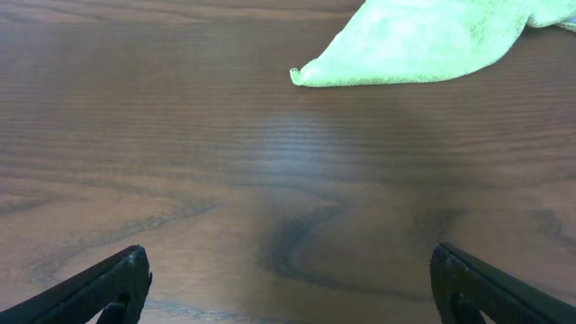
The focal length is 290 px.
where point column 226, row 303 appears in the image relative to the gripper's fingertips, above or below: Below
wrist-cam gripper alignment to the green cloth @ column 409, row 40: Right: 0.10 metres, then up: 0.06 metres
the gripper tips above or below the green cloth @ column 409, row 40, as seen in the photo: Below
